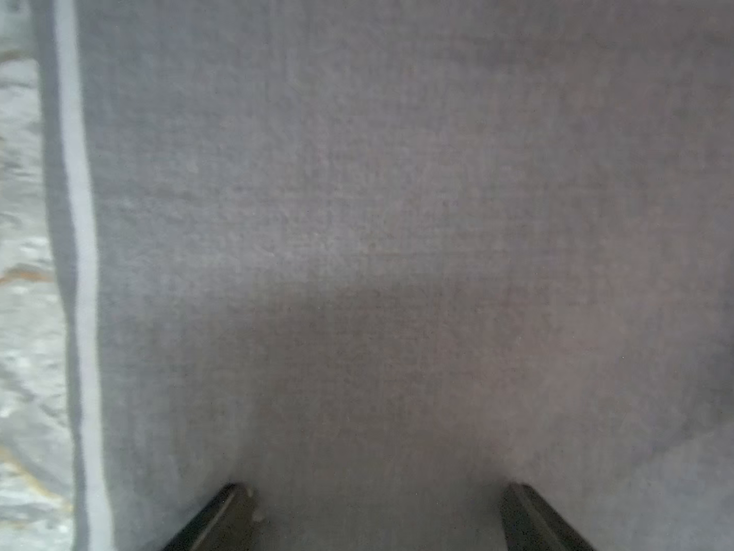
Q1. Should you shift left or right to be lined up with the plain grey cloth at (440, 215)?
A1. Right.

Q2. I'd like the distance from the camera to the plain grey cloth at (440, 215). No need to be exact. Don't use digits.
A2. Nine centimetres.

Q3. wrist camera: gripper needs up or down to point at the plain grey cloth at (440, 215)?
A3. Up.

